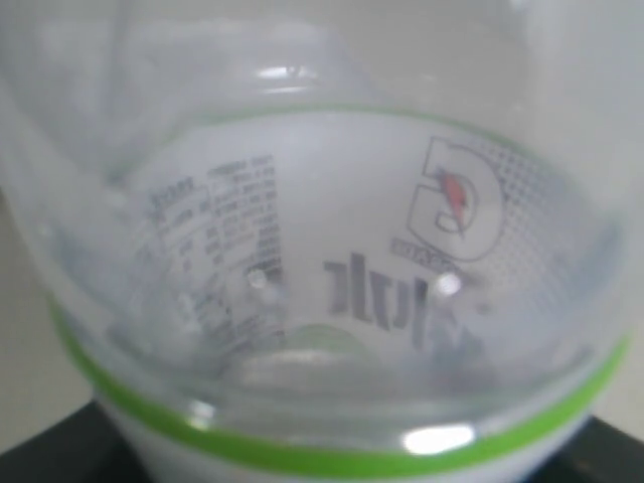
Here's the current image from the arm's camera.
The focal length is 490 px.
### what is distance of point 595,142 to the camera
37.6 centimeters

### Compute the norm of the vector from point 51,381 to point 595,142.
38.0 centimeters

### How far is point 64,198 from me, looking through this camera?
26.0 centimeters

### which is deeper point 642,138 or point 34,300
point 642,138

